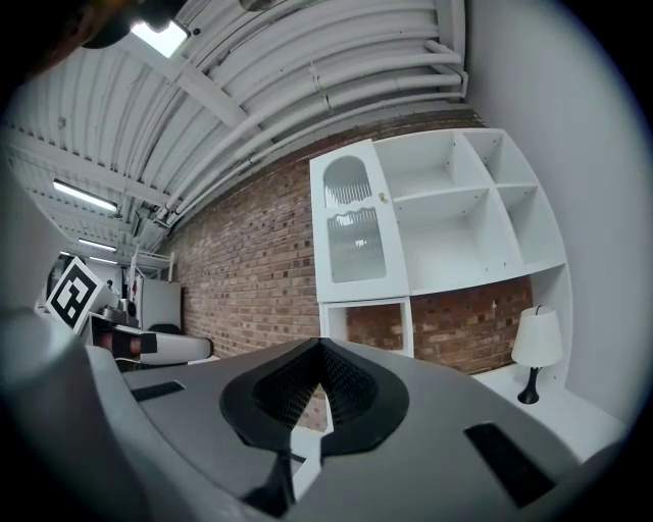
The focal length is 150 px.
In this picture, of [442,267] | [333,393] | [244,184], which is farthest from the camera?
[244,184]

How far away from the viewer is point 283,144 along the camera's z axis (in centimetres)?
107.6

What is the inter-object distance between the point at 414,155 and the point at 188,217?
2891 mm

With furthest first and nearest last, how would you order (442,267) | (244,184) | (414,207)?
(244,184), (442,267), (414,207)

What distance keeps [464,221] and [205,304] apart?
81.81 inches

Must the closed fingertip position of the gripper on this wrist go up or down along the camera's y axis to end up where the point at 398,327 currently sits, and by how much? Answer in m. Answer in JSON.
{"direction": "down", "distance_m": 0.264}

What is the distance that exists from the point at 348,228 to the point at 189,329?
6.893 feet

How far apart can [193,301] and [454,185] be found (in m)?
2.443

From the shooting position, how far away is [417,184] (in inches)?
26.96

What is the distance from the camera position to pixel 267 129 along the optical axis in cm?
93.5

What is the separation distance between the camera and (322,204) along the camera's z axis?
579mm

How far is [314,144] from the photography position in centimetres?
113.0

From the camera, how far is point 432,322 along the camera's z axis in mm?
610

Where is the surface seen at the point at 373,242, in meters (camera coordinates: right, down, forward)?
(0.154, -0.062, 0.483)

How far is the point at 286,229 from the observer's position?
103.9cm

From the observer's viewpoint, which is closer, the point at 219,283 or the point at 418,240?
the point at 418,240

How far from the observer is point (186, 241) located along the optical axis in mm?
1758

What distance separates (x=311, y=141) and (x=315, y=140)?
0.123 feet

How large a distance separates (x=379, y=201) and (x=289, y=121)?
1021 millimetres

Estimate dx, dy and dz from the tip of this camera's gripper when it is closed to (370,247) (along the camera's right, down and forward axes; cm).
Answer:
(15.2, -9.9, 37.9)

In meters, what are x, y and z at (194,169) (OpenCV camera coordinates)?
(-1.291, -0.900, 1.101)

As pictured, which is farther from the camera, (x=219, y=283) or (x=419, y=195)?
(x=219, y=283)

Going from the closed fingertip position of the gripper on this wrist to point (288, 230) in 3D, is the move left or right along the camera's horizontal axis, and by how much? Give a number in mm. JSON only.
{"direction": "left", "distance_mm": 253}

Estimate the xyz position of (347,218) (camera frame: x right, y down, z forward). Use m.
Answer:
(0.076, -0.153, 0.536)

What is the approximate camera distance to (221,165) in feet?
3.796

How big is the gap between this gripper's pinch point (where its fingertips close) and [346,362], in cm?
3.4

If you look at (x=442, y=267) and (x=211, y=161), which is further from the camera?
(x=211, y=161)
